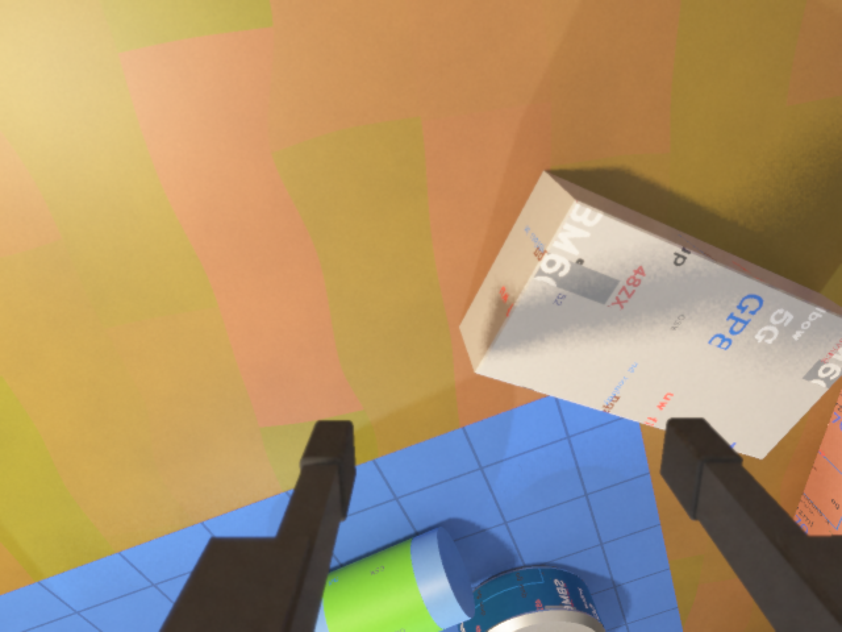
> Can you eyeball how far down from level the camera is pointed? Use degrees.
59 deg.
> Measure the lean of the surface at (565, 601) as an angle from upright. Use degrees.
0 deg.
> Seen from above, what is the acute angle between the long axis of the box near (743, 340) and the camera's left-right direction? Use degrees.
24 deg.
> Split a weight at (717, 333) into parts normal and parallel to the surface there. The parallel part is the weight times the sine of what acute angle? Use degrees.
0 deg.
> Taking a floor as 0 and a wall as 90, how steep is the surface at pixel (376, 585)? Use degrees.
74 deg.
